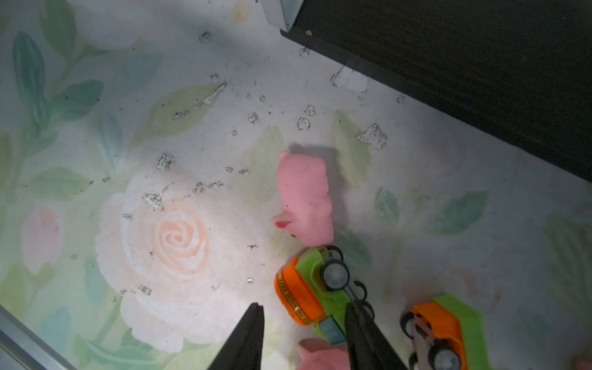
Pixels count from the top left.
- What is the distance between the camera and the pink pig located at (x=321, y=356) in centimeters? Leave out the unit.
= 11.7
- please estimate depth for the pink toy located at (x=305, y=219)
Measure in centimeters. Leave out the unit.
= 11.1
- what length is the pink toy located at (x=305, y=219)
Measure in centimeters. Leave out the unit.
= 4.3
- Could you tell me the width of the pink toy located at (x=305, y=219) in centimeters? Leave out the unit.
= 2.8
